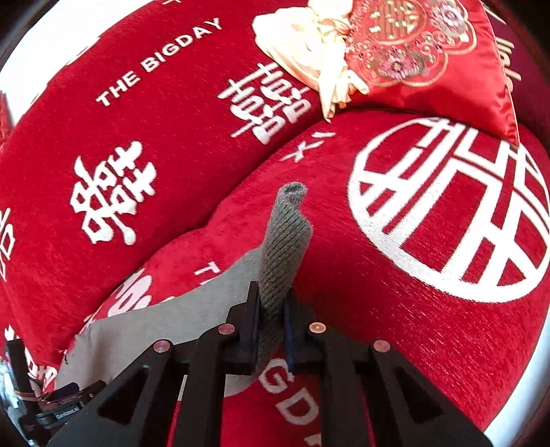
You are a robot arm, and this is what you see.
> How far does pixel (309, 95) lie from the point of view of this shot? Tell me briefly.
Looks like 0.354 metres.
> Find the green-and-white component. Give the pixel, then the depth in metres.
I can't find the green-and-white component in this picture.
> Where in the image do you see the large white circle emblem, and how far from the camera (in metres)?
(447, 213), 0.133 metres
